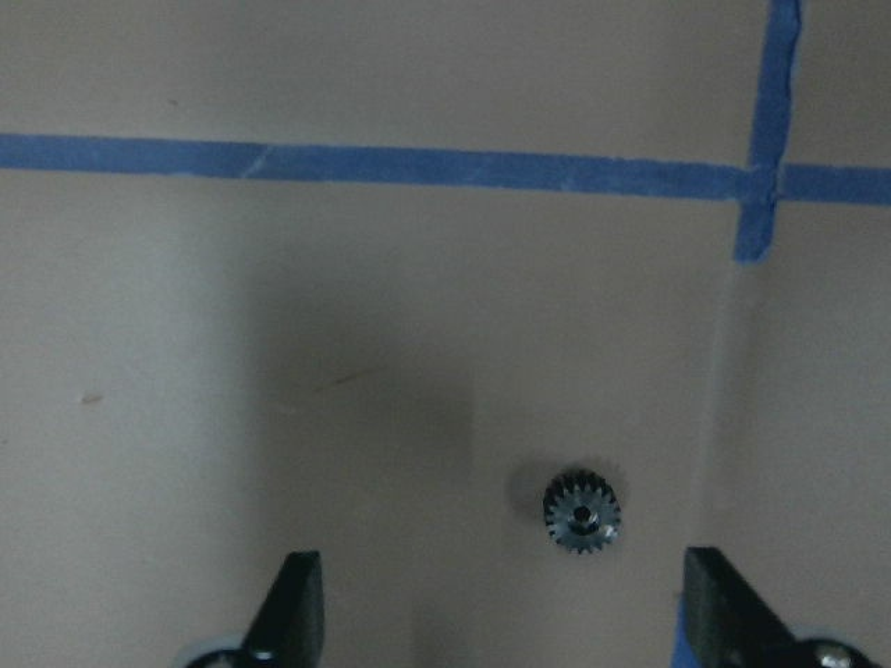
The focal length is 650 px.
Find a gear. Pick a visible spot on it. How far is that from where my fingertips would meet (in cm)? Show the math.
Where the fingertips would meet: pixel (499, 568), depth ~ 16.0 cm
Gear: pixel (582, 514), depth ~ 19.0 cm
Ahead = object depth - fingertip depth = 19.0 - 16.0 = 3.0 cm
Right of the fingertips ~ 2.7 cm
Down from the fingertips ~ -0.5 cm
Distance = sqrt(ahead**2 + right**2 + down**2) = sqrt(3.0**2 + 2.7**2 + (-0.5)**2) = 4.1 cm
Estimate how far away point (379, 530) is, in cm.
20.2
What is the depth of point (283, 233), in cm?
18.6
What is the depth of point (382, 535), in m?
0.202
